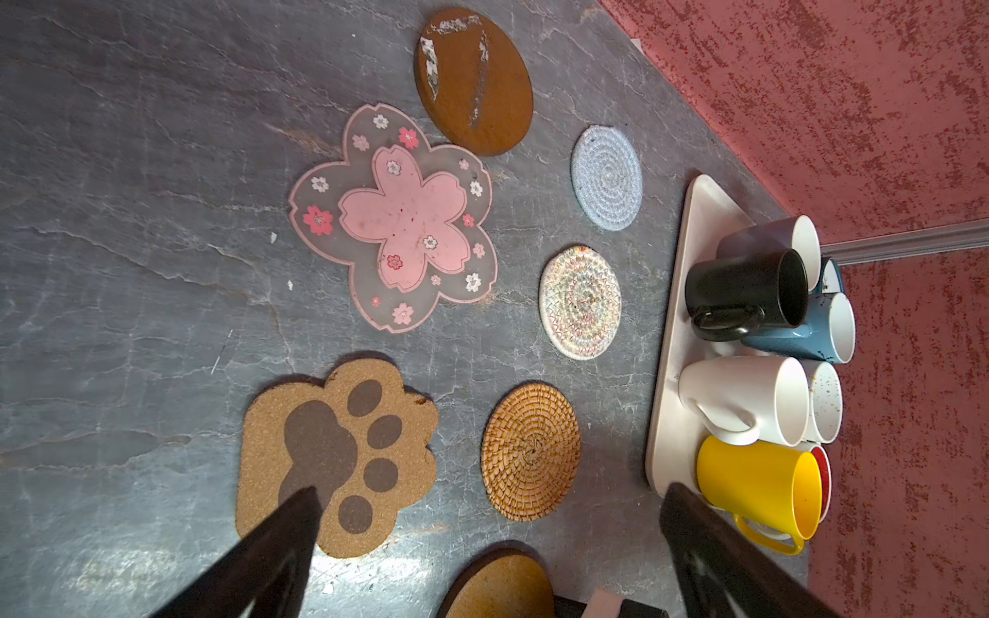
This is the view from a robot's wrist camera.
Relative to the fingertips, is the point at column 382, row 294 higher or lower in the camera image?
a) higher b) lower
a) higher
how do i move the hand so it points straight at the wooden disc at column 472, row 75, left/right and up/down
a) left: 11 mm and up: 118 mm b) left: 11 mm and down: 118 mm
a) left: 11 mm and up: 118 mm
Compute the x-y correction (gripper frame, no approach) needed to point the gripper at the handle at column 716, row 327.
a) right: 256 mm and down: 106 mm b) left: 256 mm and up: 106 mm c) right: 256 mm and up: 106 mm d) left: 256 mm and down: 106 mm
a) right: 256 mm and down: 106 mm
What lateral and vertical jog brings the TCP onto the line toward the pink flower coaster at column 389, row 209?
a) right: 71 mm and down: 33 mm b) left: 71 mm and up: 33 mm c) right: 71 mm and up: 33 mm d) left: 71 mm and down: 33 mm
b) left: 71 mm and up: 33 mm
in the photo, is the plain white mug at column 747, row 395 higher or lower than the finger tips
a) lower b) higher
b) higher
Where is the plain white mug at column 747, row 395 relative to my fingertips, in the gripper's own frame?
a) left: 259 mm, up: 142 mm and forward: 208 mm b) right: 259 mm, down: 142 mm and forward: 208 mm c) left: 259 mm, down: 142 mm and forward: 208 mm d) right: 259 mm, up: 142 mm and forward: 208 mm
b) right: 259 mm, down: 142 mm and forward: 208 mm
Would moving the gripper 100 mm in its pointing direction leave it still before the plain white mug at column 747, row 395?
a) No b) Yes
b) Yes
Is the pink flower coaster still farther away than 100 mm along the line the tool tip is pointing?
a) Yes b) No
a) Yes
